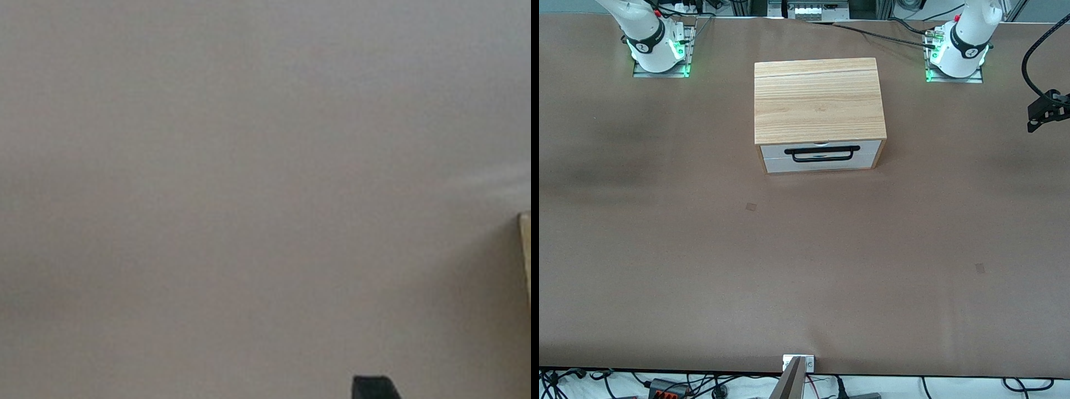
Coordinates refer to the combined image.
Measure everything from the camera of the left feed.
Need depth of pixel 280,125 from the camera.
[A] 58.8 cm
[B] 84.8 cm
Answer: A
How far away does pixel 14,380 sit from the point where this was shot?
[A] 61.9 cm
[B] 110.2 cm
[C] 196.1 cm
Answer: A
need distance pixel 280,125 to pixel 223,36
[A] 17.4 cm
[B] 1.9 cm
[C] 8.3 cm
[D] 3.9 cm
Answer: C
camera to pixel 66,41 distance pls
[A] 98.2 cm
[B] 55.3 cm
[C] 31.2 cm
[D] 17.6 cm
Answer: B
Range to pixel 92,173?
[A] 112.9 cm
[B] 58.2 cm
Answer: B
